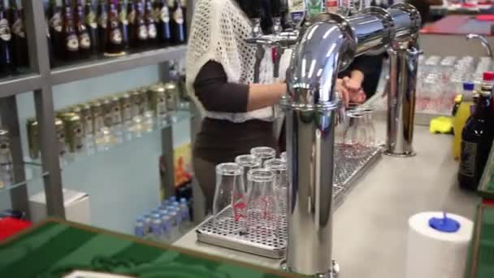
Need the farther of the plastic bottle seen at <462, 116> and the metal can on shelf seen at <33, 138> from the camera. the metal can on shelf
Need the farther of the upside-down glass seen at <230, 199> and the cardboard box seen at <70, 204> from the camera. the cardboard box
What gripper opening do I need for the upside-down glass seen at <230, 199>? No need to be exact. approx. 8cm
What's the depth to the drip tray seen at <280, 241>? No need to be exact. approx. 208cm
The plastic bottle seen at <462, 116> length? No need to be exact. approx. 23cm
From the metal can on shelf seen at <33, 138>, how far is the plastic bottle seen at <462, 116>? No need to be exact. approx. 165cm
